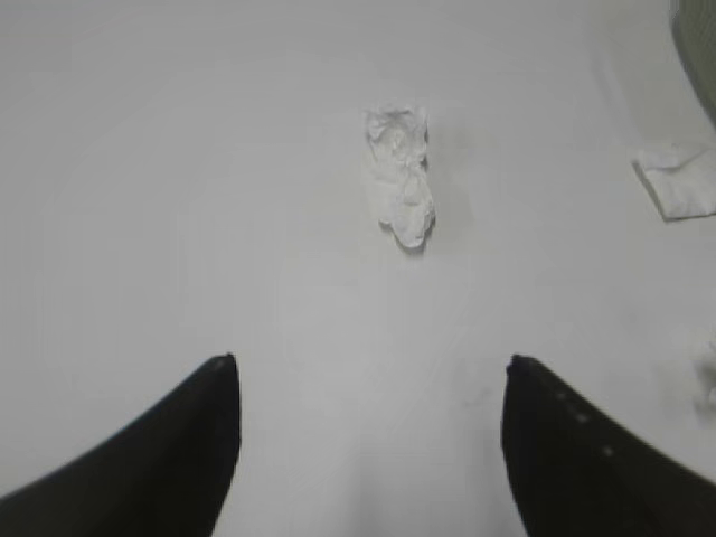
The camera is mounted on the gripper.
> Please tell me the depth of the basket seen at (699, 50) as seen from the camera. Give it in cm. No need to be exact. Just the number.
37
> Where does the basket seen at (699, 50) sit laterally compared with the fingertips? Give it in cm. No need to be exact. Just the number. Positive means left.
-22
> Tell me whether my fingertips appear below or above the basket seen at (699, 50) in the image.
below
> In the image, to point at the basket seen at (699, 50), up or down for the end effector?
up
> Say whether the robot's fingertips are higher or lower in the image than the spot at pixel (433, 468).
higher
